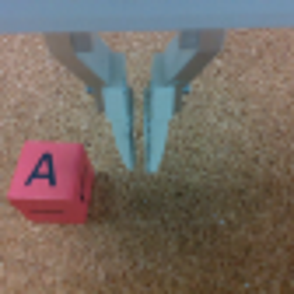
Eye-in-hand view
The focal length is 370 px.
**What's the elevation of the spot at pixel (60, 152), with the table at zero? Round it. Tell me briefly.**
Its height is 3 centimeters.

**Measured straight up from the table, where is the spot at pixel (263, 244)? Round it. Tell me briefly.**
Its height is 0 centimeters.

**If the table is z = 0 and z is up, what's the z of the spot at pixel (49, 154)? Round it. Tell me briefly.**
It's 3 centimeters up.

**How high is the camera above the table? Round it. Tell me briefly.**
The camera is at 20 centimeters.

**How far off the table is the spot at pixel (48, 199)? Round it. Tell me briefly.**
It's 3 centimeters up.

